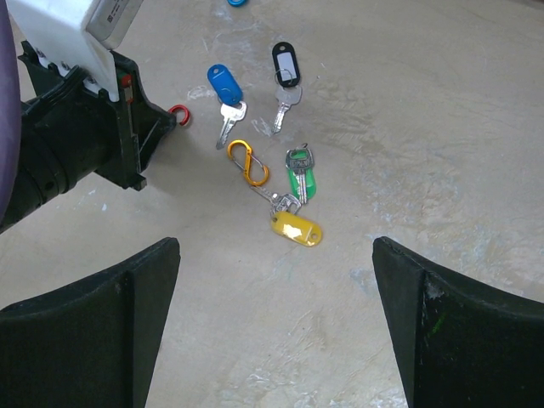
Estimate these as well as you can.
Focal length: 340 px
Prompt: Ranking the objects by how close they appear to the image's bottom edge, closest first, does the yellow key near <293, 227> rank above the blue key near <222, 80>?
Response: Yes

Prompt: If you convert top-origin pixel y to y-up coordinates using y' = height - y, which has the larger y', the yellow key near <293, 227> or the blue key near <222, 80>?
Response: The blue key

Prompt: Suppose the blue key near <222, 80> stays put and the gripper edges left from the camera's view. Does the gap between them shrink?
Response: Yes

